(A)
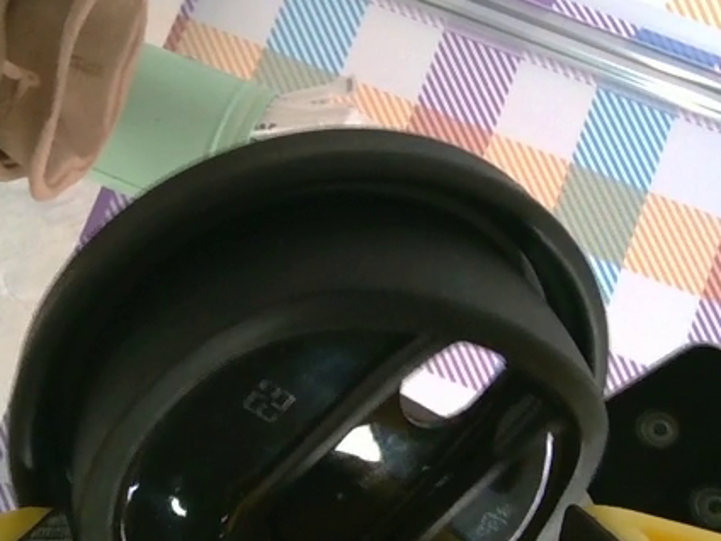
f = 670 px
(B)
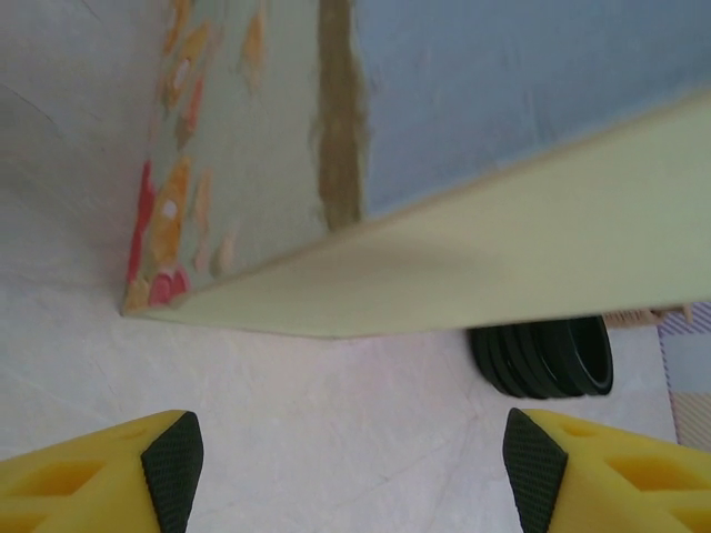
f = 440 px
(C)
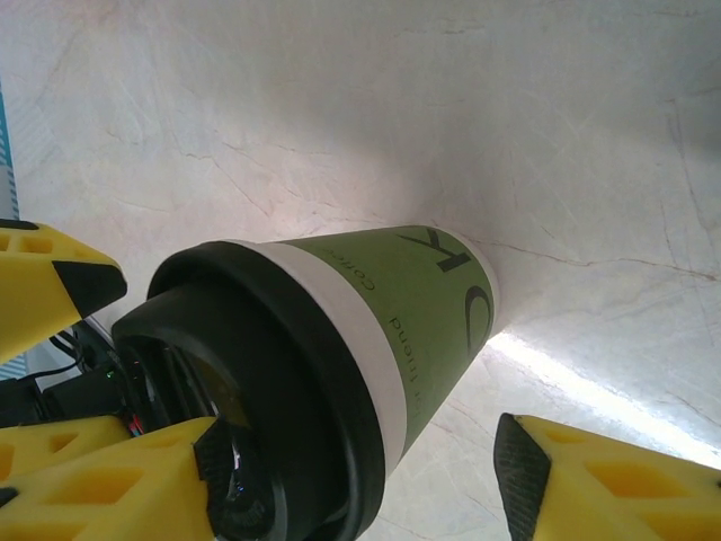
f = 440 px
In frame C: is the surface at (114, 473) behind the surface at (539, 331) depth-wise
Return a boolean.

false

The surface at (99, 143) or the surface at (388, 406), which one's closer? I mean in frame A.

the surface at (388, 406)

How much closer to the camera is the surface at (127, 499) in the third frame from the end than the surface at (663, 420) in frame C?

3.2 inches

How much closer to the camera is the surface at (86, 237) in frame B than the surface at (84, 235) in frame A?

17.9 inches

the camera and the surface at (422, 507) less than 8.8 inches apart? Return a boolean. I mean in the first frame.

true

